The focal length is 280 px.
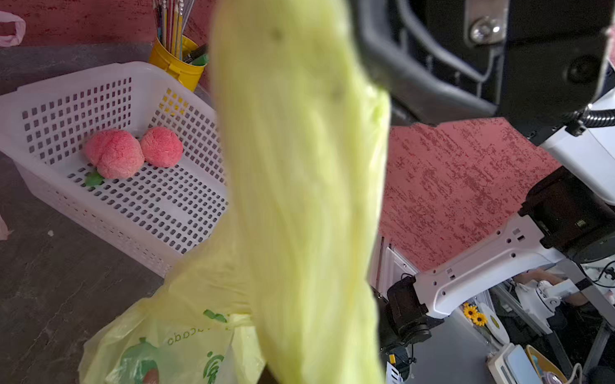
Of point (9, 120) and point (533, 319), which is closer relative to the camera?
point (9, 120)

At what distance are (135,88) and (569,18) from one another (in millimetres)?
516

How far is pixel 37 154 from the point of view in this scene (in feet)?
1.107

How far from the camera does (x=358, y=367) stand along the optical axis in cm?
6.3

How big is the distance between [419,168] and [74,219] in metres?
0.672

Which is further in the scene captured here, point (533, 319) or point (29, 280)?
point (533, 319)

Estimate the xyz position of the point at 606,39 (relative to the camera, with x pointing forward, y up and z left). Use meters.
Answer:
(0.076, 0.040, -0.083)

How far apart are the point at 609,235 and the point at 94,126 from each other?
25.60 inches

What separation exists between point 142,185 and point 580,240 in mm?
587

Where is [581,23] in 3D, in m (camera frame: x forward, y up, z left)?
(0.079, 0.046, -0.079)

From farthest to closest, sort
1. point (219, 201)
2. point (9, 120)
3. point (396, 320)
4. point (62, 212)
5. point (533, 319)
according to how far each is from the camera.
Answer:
point (533, 319), point (219, 201), point (396, 320), point (62, 212), point (9, 120)

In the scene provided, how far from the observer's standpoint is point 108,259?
35.2 cm

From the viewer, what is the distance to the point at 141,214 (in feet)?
1.342

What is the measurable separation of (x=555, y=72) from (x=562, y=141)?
16.5cm

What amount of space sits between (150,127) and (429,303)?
54.0cm

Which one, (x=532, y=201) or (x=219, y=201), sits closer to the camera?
(x=532, y=201)

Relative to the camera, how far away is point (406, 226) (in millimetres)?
779

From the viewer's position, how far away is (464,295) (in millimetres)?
413

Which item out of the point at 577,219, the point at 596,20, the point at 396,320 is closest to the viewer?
the point at 596,20

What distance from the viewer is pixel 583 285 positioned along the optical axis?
65.2cm

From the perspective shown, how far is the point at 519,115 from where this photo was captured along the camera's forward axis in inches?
3.49

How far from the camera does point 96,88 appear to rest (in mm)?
384

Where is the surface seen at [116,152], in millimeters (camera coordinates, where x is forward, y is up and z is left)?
(376, 48, 252)
